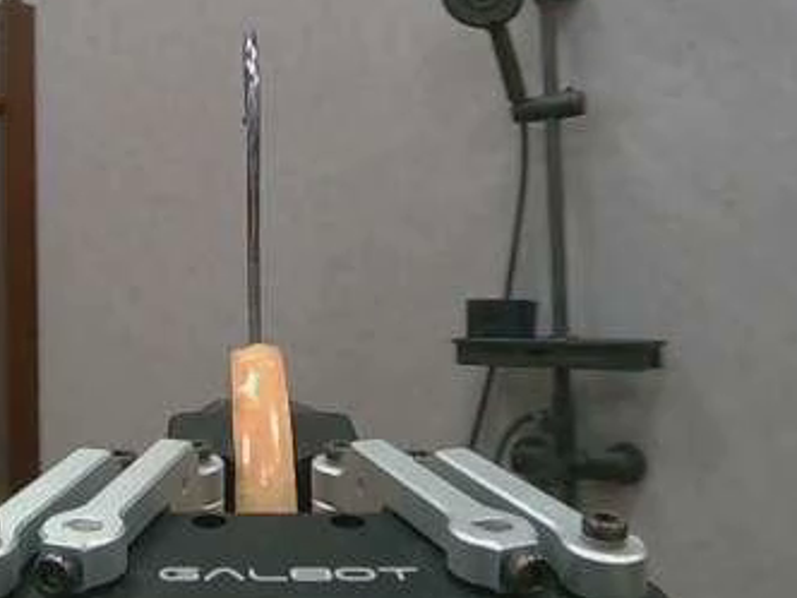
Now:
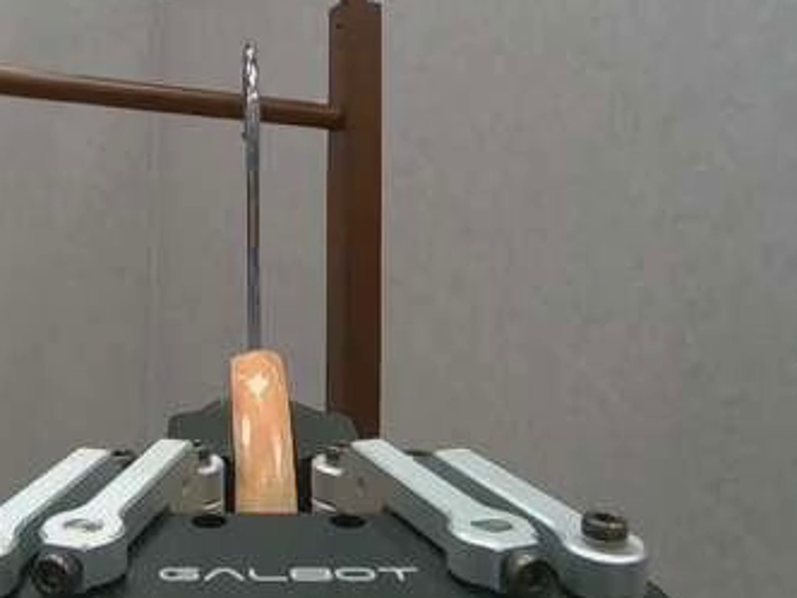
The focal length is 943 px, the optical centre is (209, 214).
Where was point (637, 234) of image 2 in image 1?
[292, 198]
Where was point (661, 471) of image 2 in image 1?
[313, 399]
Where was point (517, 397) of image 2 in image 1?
[200, 345]
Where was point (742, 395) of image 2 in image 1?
[371, 330]
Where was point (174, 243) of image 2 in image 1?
out of view
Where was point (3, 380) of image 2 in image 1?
out of view
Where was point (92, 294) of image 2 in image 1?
out of view
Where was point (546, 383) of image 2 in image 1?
[223, 331]
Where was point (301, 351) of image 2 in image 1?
hidden
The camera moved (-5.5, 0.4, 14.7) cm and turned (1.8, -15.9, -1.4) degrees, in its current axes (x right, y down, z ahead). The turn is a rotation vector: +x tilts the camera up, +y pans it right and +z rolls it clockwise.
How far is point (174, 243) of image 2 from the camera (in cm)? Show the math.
In image 1: out of view, so can't triangulate
Depth by eye ≈ 265.6 cm
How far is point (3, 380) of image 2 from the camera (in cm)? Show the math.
In image 1: out of view, so can't triangulate
Depth by eye ≈ 242.5 cm
